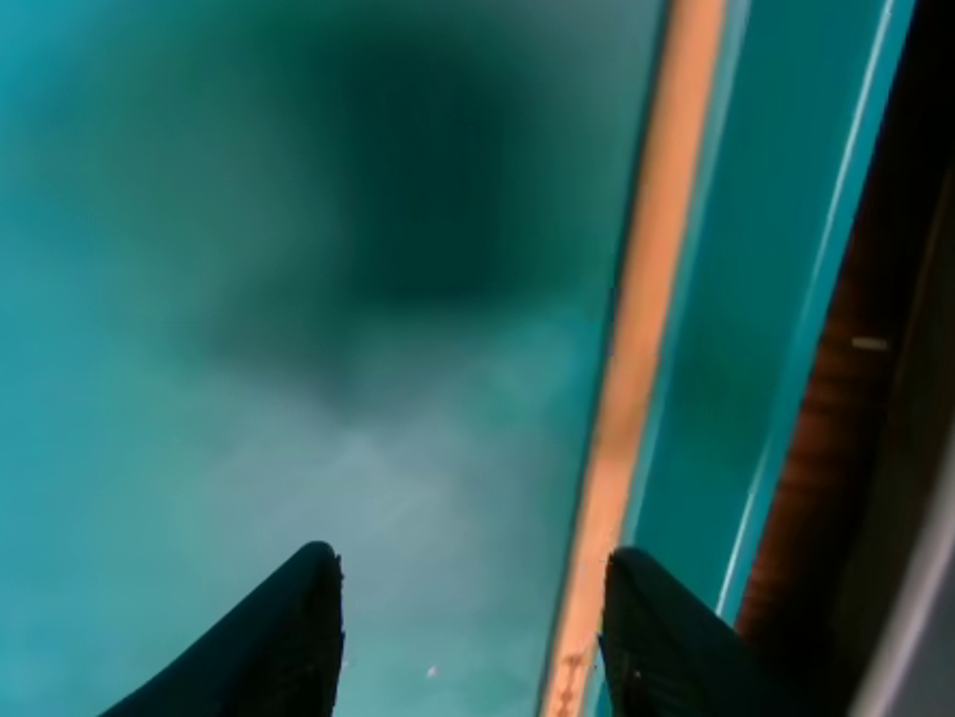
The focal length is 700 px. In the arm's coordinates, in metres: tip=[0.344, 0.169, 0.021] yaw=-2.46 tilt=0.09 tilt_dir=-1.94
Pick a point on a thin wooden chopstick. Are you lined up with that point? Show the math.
Thin wooden chopstick: at (649, 331)
Spot straight below the gripper: (457, 469)
Offset right in the image ≈ 0.031 m
Offset up in the image ≈ 0.025 m
Image right, in the arm's axes = (cos(yaw), sin(yaw)) = (cos(-2.46), sin(-2.46)) = (-0.777, -0.630)
Image up, in the arm's axes = (-sin(yaw), cos(yaw)) = (0.630, -0.777)
Move = offset right × image right + offset up × image up = 0.031 × (-0.777, -0.630) + 0.025 × (0.630, -0.777) = (-0.008, -0.039) m
New position = tip + move = (0.344, 0.169) + (-0.008, -0.039) = (0.336, 0.130) m
Distance to move = √((-0.008)² + (-0.039)²) = 0.040 m
Lined up (within 0.02 m)? 0.040 ≥ 0.02, so no
